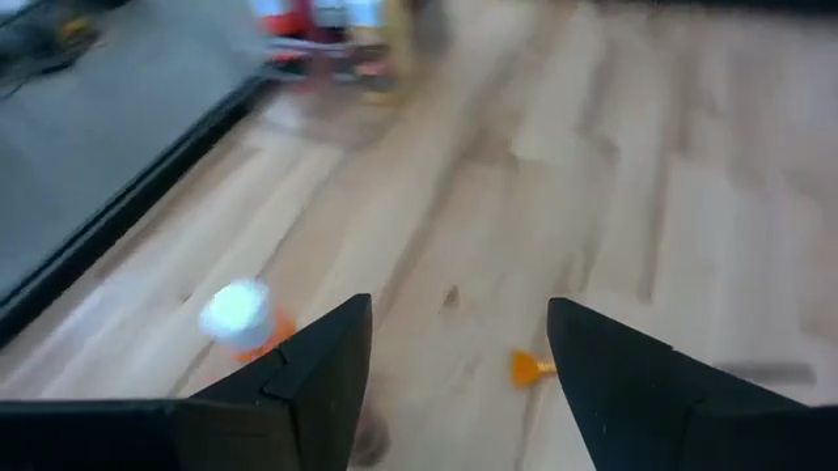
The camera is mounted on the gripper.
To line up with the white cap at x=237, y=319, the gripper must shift left.
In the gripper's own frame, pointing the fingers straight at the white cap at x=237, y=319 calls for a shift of 9.2 centimeters to the left and 4.2 centimeters down.
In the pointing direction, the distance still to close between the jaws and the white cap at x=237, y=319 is 6.6 centimeters.
